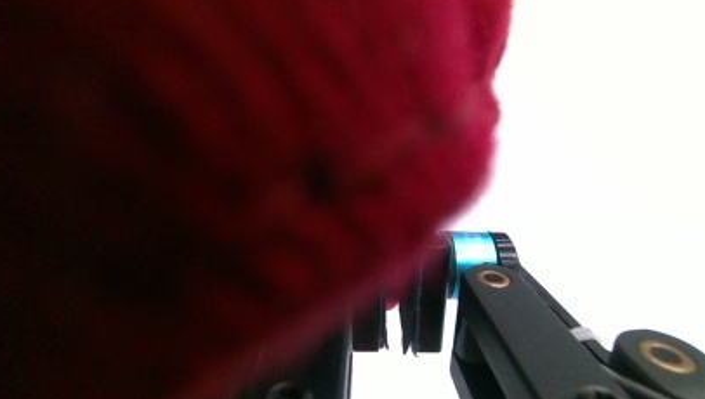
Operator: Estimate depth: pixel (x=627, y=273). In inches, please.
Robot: Estimated at 9.1 in.
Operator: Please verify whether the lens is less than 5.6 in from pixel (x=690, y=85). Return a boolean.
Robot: false
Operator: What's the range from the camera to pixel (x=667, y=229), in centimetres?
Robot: It's about 25.3 cm away.
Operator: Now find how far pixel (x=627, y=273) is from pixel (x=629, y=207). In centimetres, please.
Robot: I get 6.1 cm.
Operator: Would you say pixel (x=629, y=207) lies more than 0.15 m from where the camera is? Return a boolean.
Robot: true
